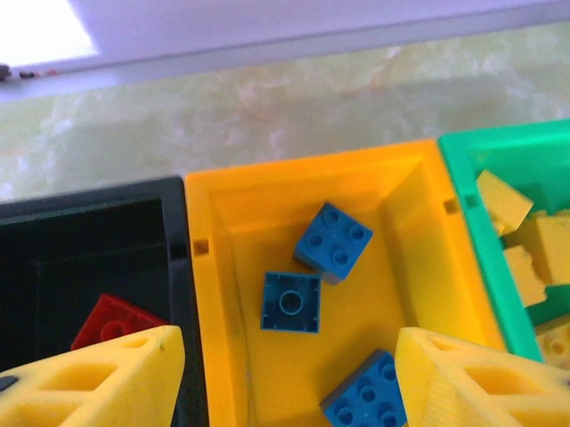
(1) Sliding the yellow brick located at (519, 260) straight sideways out of the frame, which way is the shorter trip, right or left?
Solution: right
(2) Looking through the camera, which side of the yellow brick located at (519, 260) does the small blue square brick located at (291, 295) not sit on, left or right?
Solution: right
(3) If you swept your gaze across the photo from one side edge to the other, which edge, left or right, should you start from to reach the orange bin located at (416, 277) as late as possible?
Solution: left
